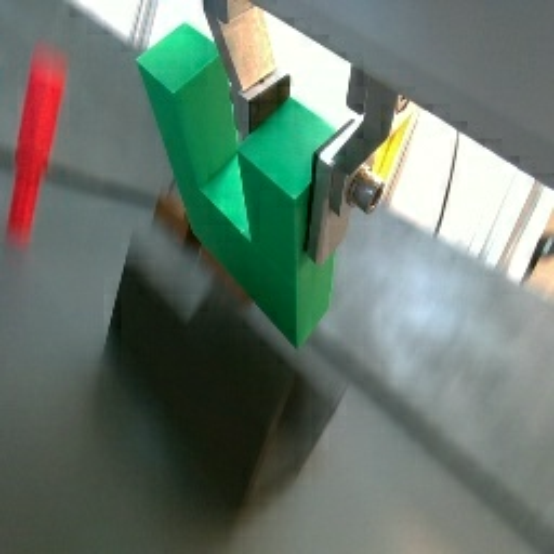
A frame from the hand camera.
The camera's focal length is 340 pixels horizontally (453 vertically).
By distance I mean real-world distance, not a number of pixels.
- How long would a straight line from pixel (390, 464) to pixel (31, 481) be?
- approx. 228 millimetres
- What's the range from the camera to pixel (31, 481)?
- approx. 125 millimetres
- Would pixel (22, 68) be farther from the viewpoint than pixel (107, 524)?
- yes
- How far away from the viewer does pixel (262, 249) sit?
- approx. 155 millimetres
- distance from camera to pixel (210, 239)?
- approx. 201 millimetres
